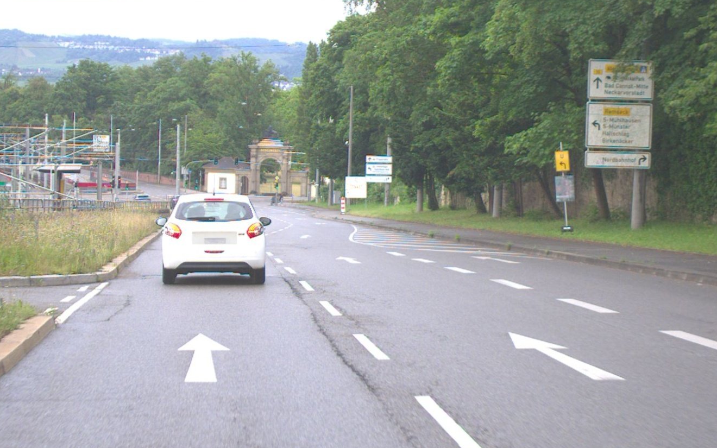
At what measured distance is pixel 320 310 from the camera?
2306cm

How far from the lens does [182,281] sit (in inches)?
1163

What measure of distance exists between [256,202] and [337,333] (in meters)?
9.94

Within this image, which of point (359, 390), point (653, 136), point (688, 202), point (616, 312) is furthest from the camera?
point (688, 202)

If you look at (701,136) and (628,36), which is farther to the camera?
(628,36)

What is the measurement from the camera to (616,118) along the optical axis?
57832 millimetres

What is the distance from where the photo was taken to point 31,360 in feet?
51.9

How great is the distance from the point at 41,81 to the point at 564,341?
6326mm

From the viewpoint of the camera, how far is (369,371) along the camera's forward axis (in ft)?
50.9

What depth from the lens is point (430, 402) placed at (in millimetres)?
13321

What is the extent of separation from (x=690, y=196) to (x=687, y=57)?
10543 mm

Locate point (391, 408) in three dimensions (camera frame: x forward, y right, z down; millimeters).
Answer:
(13059, 230, 1285)

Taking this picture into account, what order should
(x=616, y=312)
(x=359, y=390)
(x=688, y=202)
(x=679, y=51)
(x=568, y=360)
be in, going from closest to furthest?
(x=359, y=390), (x=568, y=360), (x=616, y=312), (x=679, y=51), (x=688, y=202)

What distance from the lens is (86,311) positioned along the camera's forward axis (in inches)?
884

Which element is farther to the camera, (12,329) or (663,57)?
(663,57)

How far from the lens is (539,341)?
18.5 m

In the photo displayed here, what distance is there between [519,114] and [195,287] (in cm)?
4288

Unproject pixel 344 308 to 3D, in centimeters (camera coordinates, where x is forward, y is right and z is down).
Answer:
(2363, -18, 107)

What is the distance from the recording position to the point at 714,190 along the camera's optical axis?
58.5 m

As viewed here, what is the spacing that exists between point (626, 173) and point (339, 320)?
50475 mm

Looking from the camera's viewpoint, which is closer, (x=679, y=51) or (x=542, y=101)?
(x=679, y=51)

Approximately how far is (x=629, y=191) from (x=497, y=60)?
722 centimetres

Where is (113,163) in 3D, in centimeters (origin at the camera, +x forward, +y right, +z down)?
(7662, -1011, -247)
